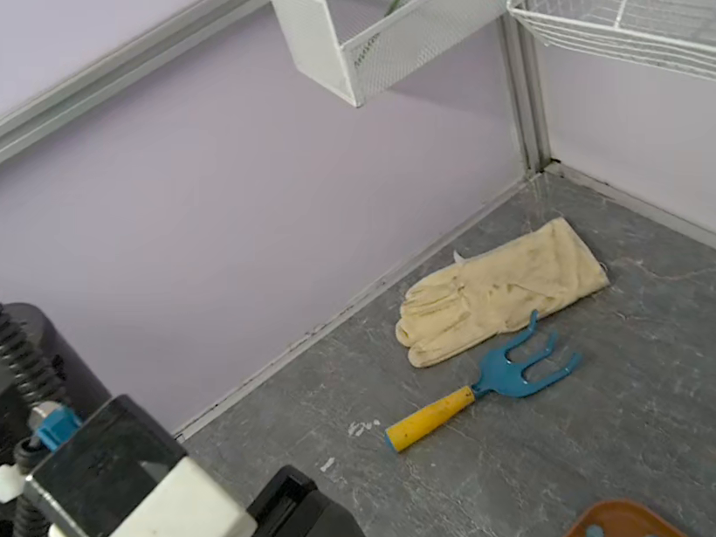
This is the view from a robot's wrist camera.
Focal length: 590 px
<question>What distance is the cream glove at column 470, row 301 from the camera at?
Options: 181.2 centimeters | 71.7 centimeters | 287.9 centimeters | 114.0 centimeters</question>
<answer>71.7 centimeters</answer>
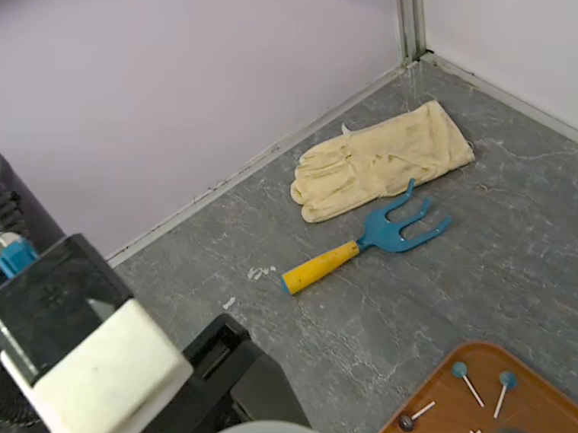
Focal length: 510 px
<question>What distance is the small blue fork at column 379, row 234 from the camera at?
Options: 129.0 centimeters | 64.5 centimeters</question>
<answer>64.5 centimeters</answer>
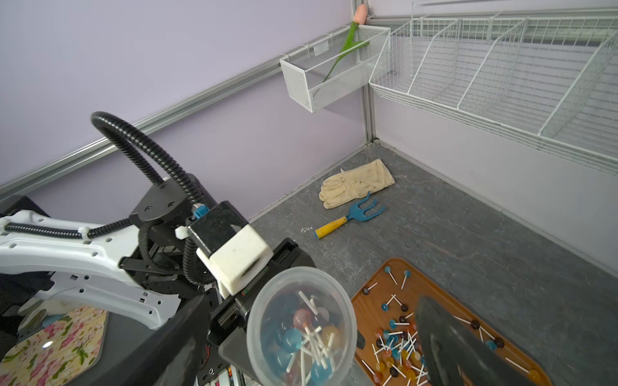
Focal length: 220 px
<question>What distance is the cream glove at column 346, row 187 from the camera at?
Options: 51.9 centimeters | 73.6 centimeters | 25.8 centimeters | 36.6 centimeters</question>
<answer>73.6 centimeters</answer>
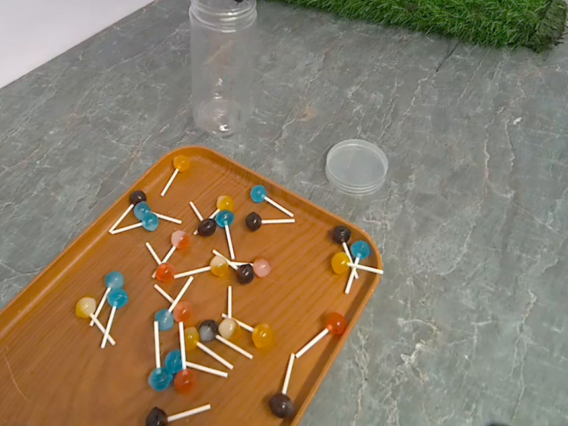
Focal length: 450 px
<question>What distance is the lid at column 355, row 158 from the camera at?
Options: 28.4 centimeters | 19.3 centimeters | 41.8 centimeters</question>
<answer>41.8 centimeters</answer>
